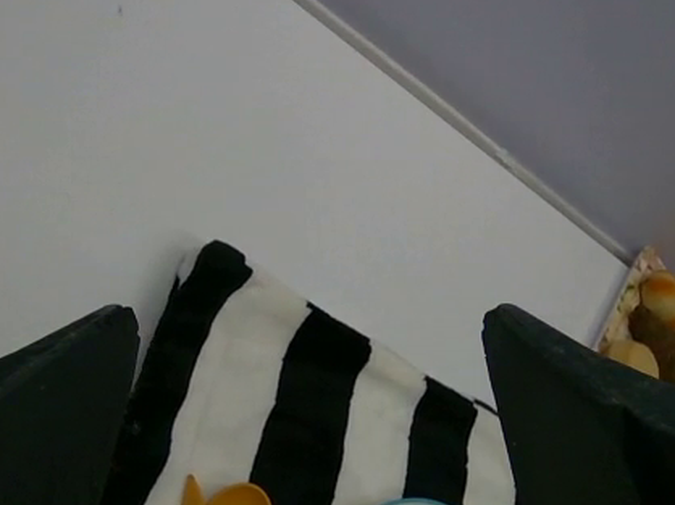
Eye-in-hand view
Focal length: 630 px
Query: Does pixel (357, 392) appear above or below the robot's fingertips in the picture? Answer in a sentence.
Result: In the picture, pixel (357, 392) is below the robot's fingertips.
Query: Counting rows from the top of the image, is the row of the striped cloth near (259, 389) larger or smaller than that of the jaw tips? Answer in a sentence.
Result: The row number is larger for the striped cloth near (259, 389).
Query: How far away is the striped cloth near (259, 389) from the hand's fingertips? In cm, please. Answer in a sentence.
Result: Measured at the fingertips, my distance to the striped cloth near (259, 389) is 24.8 cm.
